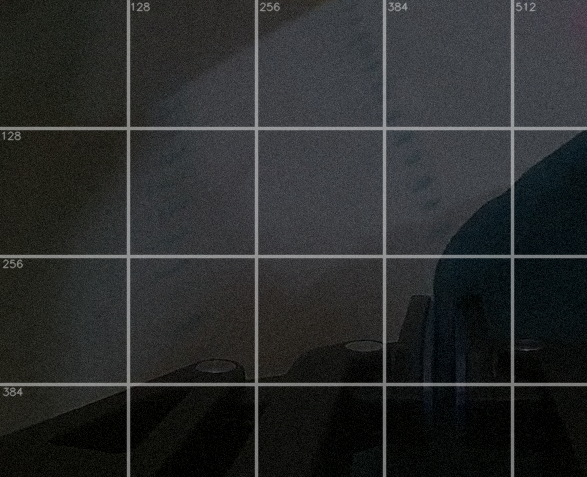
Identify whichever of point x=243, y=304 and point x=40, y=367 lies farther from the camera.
point x=40, y=367
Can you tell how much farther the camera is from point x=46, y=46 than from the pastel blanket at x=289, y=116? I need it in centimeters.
approximately 29.7 cm
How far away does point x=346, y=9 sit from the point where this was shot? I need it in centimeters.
approximately 49.3 cm
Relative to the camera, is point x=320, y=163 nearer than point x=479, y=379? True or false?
false
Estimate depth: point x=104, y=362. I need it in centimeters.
approximately 43.5 cm
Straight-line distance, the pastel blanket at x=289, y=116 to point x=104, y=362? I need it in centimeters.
approximately 20.8 cm
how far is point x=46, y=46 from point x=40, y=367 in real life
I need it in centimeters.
approximately 44.3 cm
